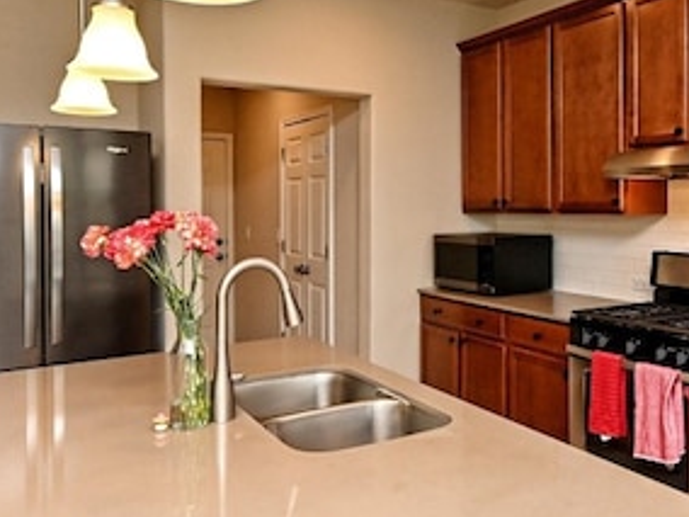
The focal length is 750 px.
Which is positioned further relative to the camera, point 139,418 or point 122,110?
point 122,110

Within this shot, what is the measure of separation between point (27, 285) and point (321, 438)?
1.98m

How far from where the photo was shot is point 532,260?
4187 millimetres

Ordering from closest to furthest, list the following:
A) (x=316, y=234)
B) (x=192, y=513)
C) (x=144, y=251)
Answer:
1. (x=192, y=513)
2. (x=144, y=251)
3. (x=316, y=234)

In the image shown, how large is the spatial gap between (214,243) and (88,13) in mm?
2673

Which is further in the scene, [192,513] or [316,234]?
[316,234]

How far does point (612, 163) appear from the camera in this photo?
3.32 metres

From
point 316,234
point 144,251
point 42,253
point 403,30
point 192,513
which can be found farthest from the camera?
point 316,234

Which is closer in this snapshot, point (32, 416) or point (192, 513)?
point (192, 513)

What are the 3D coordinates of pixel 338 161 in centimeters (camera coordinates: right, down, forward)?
(-1, -63, 481)

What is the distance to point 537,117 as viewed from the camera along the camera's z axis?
3.91 meters

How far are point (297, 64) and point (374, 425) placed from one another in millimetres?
2509

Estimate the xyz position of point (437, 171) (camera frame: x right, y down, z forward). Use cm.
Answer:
(60, -55, 458)

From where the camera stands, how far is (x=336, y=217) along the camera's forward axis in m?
4.90

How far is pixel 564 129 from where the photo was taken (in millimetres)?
3724

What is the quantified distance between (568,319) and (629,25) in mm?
1396

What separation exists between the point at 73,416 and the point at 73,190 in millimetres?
1809

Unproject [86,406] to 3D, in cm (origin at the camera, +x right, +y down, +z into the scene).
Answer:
(-67, 39, 219)

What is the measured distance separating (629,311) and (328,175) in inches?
91.9

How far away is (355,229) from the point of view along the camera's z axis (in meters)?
4.61

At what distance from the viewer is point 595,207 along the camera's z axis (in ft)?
11.7

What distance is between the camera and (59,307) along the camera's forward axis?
145 inches

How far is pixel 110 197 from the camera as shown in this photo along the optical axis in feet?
12.3
